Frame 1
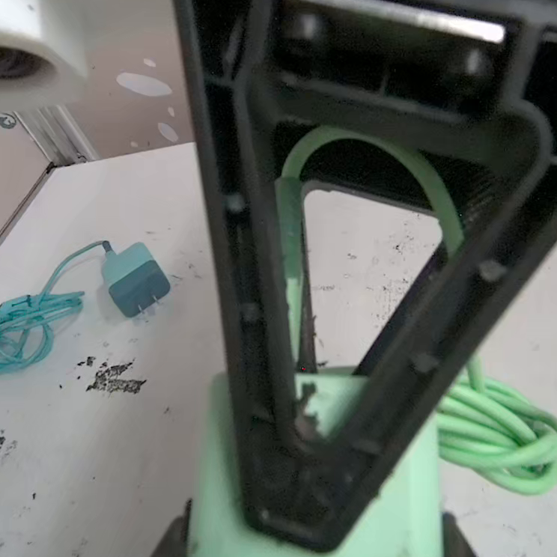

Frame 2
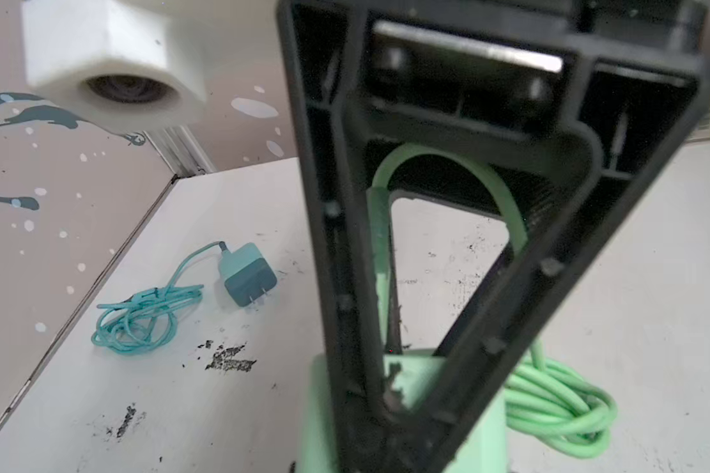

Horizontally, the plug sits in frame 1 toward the left.
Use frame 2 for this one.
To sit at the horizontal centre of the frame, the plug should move right.
